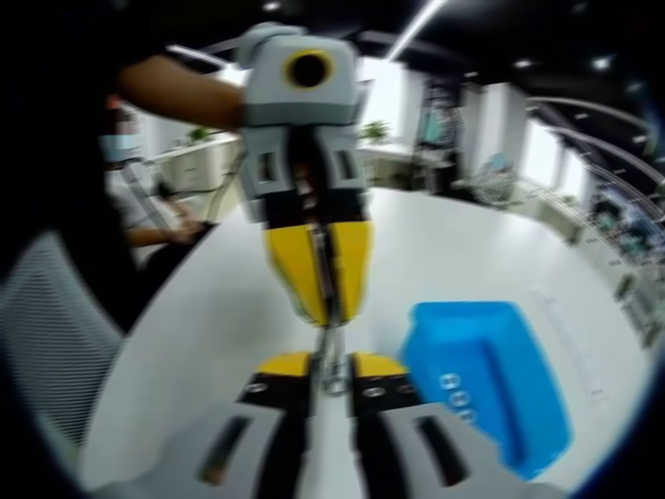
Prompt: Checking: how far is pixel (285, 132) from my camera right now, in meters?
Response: 0.12m

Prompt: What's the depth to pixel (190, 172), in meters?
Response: 2.73m

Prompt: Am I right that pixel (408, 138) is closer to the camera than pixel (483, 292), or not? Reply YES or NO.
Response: NO

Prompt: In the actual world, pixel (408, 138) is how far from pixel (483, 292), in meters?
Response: 4.22m

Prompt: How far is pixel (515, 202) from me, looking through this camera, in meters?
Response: 2.47m

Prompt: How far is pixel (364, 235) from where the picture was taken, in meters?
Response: 0.12m

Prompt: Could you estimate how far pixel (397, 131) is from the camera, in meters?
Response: 3.59m

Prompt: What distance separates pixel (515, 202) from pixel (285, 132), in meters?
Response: 3.75m

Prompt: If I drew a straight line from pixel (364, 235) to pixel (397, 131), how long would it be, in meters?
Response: 4.35m

